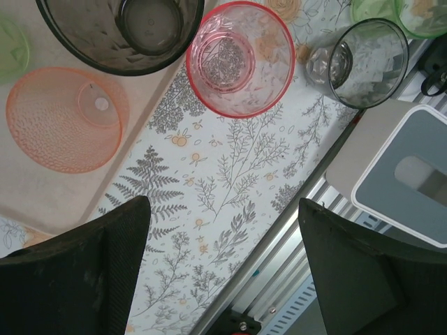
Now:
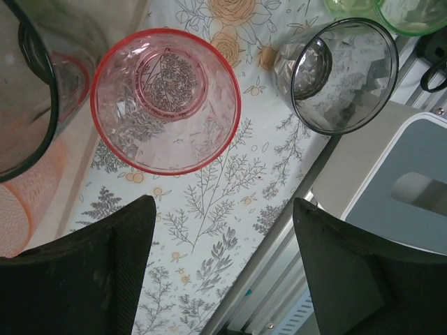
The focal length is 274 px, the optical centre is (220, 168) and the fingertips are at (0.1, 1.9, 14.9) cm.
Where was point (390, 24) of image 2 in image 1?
[406, 29]
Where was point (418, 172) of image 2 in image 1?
[418, 157]
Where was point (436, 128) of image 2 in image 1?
[433, 120]
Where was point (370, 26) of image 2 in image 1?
[390, 26]
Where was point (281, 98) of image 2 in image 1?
[310, 87]
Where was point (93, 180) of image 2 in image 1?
[143, 138]
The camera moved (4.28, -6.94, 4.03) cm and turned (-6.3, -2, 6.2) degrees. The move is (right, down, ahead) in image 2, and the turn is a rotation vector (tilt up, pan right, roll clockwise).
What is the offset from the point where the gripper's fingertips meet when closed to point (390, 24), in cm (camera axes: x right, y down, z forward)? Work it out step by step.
Match in image 1: (406, 29)
Lens distortion: small
Without the rotation = (406, 29) rotated by (6.3, 2, -6.2) degrees = (415, -38)
Parallax in y = -38 - 24 = -62 px
Pixels from centre = -38 - 168 = -206 px
Depth = (focal length × move down - pixels from centre × move ahead) / parallax = (274 × (-6.94) - (-206) × 4.03) / (-62) = (-1901.56 - (-830.18)) / (-62) = -1071.38 / (-62) = 17.3 cm
Right of the camera ≈ 10.9 cm
Down from the camera ≈ -9.2 cm
Offset = (right, down, depth) - fingertips = (10.9, -9.2, 17.3) - (0.1, 1.9, 14.9) = (10.8, -11.1, 2.4) cm
Between the fingers? no
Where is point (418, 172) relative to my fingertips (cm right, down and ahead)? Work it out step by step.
Match in image 1: (418, 157)
Lens distortion: small
Without the rotation = (418, 157) rotated by (6.3, 2, -6.2) degrees = (432, 103)
Parallax in y = 103 - 172 = -69 px
Pixels from centre = 103 - 168 = -65 px
Depth = (focal length × move down - pixels from centre × move ahead) / parallax = (274 × (-6.94) - (-65) × 4.03) / (-69) = (-1901.56 - (-261.95)) / (-69) = -1639.61 / (-69) = 23.8 cm
Right of the camera ≈ 17.4 cm
Down from the camera ≈ 0.3 cm
Offset = (right, down, depth) - fingertips = (17.4, 0.3, 23.8) - (0.1, 1.9, 14.9) = (17.3, -1.6, 8.9) cm
Between the fingers? no
